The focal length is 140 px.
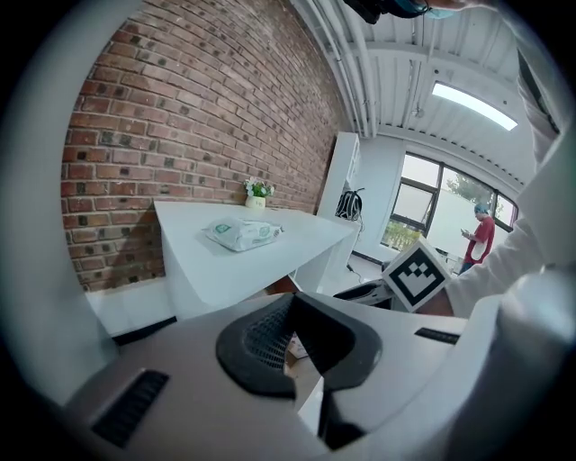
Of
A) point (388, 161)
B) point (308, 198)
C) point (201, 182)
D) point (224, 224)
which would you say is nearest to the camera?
point (224, 224)

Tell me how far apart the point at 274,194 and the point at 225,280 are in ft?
3.210

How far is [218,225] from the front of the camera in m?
0.268

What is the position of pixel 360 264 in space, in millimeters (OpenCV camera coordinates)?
(1362, 689, 2419)

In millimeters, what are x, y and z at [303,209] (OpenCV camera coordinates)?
(164, -236, 1623)

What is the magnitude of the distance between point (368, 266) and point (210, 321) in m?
2.864

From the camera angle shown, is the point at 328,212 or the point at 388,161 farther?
the point at 388,161

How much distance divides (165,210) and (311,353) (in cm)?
55.9

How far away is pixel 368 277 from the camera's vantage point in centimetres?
193.3

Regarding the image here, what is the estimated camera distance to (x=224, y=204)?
71.2cm

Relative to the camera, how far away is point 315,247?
1.390 feet

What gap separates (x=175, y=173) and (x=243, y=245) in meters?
0.530

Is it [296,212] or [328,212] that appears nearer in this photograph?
[296,212]

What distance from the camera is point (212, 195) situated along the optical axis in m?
0.657

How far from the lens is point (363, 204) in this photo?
266.1cm

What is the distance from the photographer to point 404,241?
99.33 inches

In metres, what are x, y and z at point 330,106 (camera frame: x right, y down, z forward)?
(0.497, -1.502, 1.296)

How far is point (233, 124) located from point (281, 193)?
0.655 meters

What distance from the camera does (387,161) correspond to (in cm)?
232.4

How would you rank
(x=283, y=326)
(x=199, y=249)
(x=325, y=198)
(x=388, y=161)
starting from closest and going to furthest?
(x=283, y=326)
(x=199, y=249)
(x=325, y=198)
(x=388, y=161)

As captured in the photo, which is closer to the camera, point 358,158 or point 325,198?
point 325,198

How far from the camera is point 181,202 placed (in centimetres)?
52.7

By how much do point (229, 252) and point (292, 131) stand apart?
1.119 m
